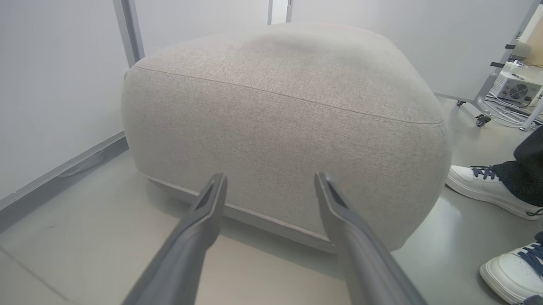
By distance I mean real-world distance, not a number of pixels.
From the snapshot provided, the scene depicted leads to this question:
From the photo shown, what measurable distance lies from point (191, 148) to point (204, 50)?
6.49 inches

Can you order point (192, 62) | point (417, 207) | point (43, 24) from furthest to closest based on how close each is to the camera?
point (43, 24), point (192, 62), point (417, 207)

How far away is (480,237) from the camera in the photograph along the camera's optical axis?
1.700 ft

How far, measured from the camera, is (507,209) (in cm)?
59.0

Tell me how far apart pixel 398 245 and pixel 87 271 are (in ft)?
1.752

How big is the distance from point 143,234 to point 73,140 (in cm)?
30.9

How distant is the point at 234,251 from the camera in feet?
1.473

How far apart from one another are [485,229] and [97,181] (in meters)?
1.015

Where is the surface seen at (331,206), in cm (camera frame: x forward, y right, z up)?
(7.6, 2.1, -1.8)

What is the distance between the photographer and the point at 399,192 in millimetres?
274

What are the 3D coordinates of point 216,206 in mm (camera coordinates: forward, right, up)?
(83, -21, -20)

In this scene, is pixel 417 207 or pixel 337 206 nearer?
pixel 337 206

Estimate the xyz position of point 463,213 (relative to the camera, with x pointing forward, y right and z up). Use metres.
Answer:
(0.580, 0.521, -0.165)

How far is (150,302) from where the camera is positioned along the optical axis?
0.051 metres

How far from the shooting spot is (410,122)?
25.8cm

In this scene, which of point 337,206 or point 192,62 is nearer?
point 337,206

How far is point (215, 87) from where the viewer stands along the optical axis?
30.7 cm

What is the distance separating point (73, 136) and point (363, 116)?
2.151ft

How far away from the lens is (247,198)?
0.367 m

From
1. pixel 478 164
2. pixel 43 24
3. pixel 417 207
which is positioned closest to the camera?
pixel 417 207

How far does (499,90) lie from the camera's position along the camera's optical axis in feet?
4.739

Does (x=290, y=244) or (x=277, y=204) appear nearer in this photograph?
(x=277, y=204)

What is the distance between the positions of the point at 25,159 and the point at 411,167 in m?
0.712
